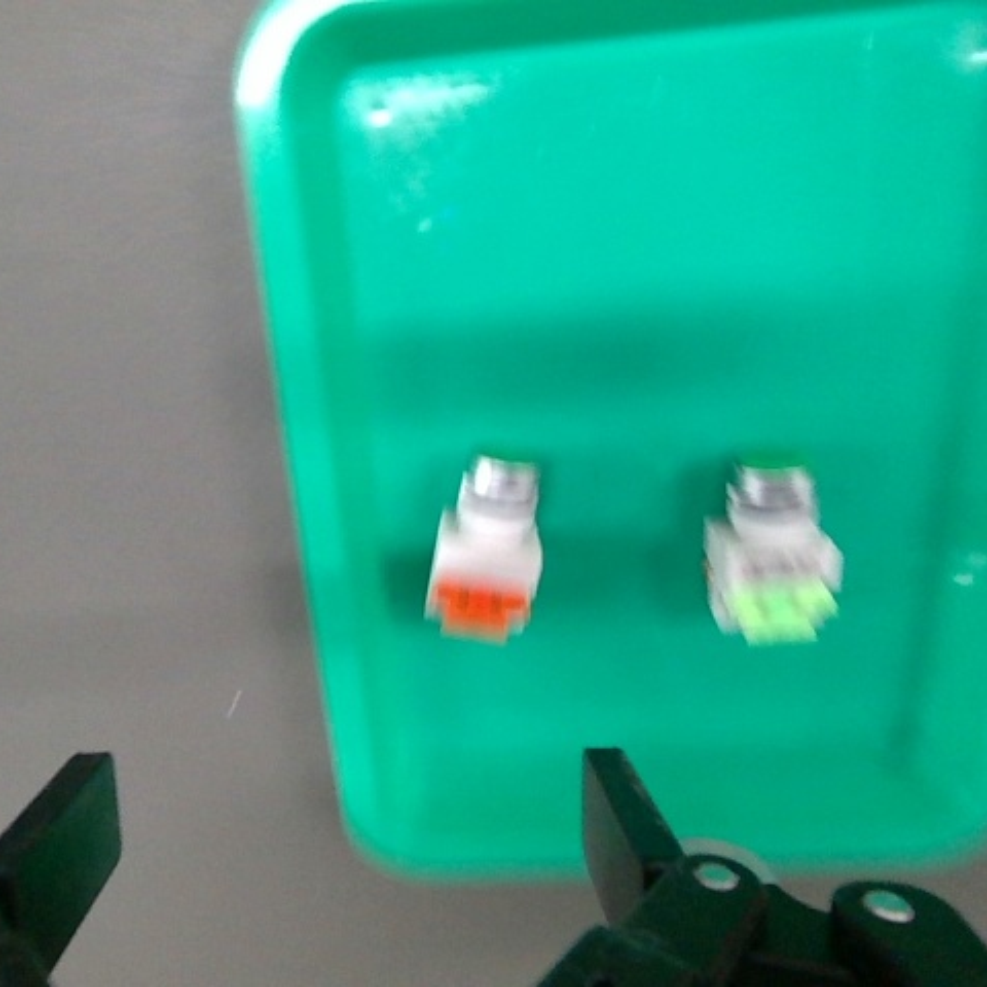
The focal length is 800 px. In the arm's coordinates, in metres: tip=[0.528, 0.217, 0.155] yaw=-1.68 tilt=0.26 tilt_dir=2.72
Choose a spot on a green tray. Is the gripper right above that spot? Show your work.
Green tray: pixel (628, 245)
Going straight down, the gripper lands at: (408, 532)
Error right in the picture ~ 0.075 m
Error up in the picture ~ 0.105 m
Picture right, in the arm's axes = (cos(yaw), sin(yaw)) = (cos(-1.68), sin(-1.68)) = (-0.109, -0.994)
Picture up, in the arm's axes = (-sin(yaw), cos(yaw)) = (0.994, -0.109)
Move = error right * picture right + error up * picture up = 0.075 * (-0.109, -0.994) + 0.105 * (0.994, -0.109) = (0.096, -0.086) m
New position = tip + move = (0.528, 0.217) + (0.096, -0.086) = (0.624, 0.131) m
Distance to move = sqrt(0.096**2 + (-0.086)**2) = 0.129 m
Lined up (within 0.02 m)? 0.129 >= 0.02, so no
